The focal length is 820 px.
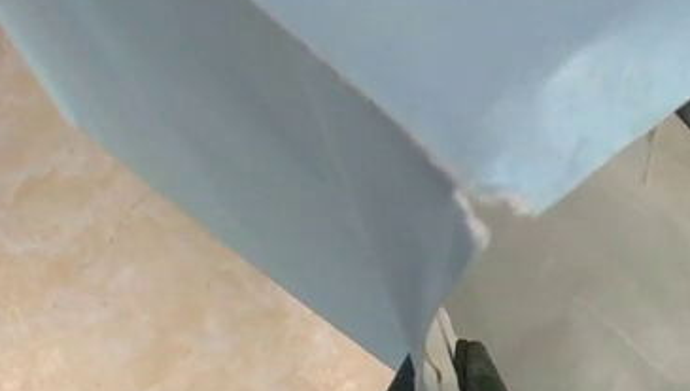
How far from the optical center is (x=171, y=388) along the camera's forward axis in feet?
1.336

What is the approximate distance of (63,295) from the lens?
383 mm

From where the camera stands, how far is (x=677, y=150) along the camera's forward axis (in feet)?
0.742

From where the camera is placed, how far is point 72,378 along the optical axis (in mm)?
387

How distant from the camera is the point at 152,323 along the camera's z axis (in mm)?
401

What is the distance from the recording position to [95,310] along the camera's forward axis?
389 millimetres

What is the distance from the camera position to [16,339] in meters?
0.375

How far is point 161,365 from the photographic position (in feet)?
1.328

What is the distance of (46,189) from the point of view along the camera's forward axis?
0.377 metres
